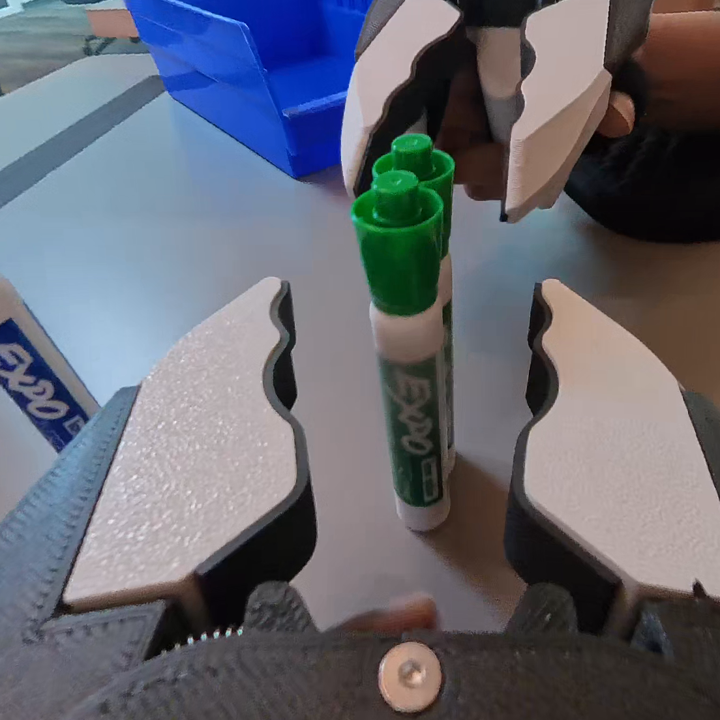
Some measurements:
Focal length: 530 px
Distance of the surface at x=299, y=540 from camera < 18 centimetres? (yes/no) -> Yes.
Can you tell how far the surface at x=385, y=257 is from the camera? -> 10.2 centimetres.
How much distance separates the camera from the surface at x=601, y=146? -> 31.4 centimetres.
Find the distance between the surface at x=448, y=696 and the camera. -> 5.1 centimetres.
